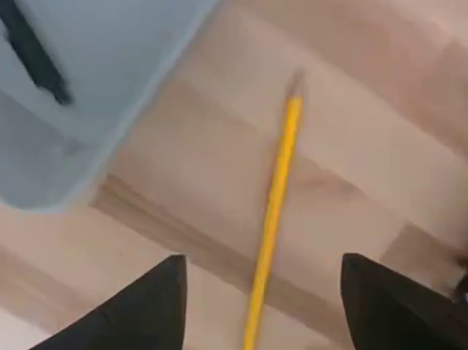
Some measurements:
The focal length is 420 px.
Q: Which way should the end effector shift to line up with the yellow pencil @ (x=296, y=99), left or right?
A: right
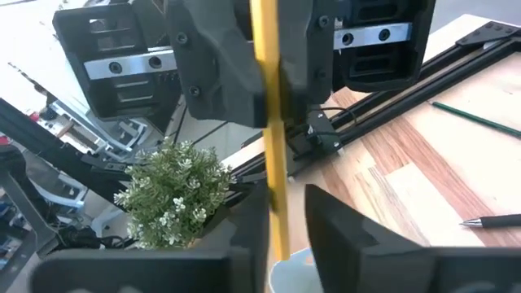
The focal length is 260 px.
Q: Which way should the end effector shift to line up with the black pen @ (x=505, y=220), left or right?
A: right
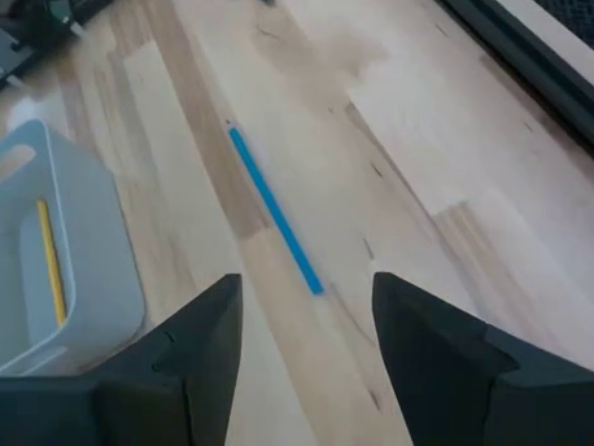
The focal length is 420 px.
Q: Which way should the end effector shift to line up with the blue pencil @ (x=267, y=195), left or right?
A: left
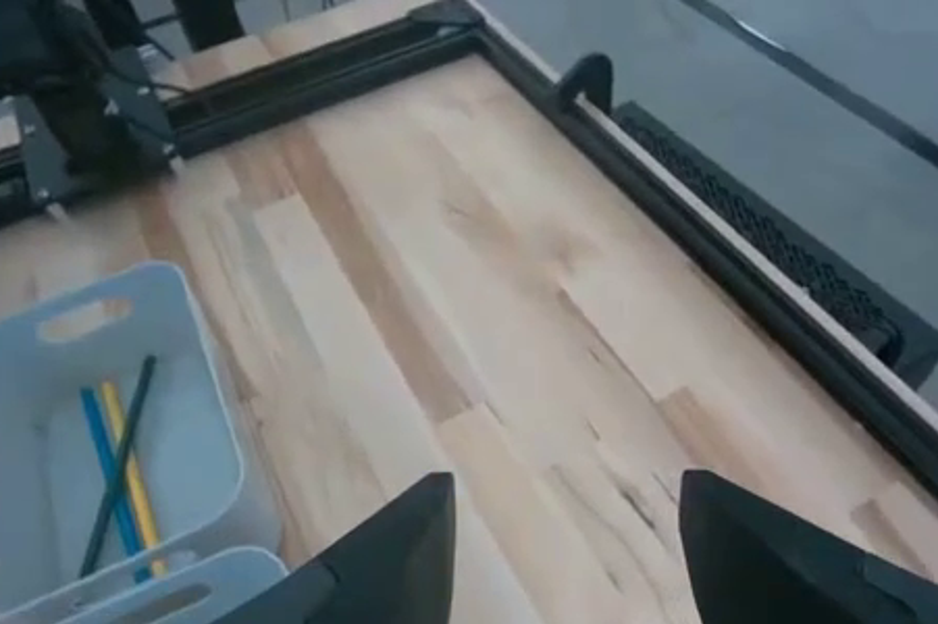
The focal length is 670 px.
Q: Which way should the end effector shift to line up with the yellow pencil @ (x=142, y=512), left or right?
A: left
